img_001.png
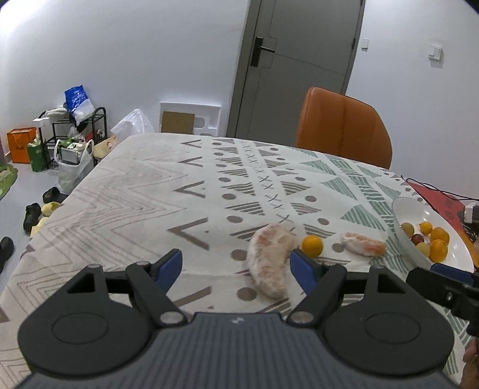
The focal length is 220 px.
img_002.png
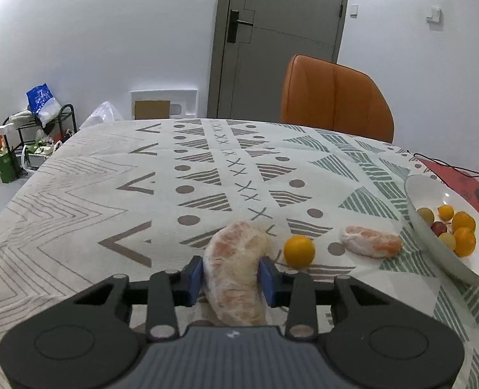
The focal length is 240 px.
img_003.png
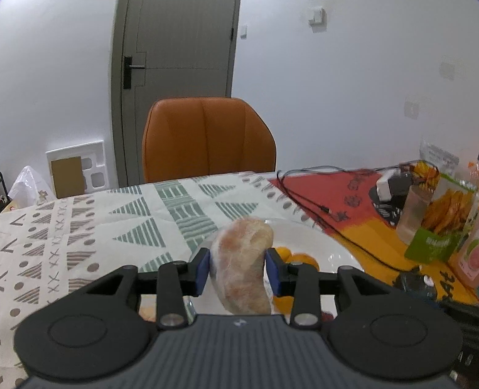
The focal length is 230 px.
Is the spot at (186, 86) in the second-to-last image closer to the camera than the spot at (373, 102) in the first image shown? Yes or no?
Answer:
No.
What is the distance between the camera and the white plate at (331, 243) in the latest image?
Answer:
About 11.3 inches.
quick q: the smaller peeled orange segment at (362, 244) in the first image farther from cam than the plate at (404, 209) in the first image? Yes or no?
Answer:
No.
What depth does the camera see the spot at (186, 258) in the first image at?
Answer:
About 8.0 inches.
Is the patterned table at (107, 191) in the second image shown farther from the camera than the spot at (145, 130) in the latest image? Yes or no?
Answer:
No.
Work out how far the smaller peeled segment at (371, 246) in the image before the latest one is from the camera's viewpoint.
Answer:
About 7.3 inches.
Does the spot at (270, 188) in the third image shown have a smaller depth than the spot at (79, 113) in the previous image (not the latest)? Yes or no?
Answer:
Yes.
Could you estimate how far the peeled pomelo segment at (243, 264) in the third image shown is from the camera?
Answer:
About 5.3 inches.
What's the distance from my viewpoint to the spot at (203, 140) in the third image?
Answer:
About 29.3 inches.
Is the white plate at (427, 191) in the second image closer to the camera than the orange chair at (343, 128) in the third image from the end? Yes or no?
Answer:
Yes.
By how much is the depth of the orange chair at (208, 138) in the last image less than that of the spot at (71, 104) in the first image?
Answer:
16.9 inches.
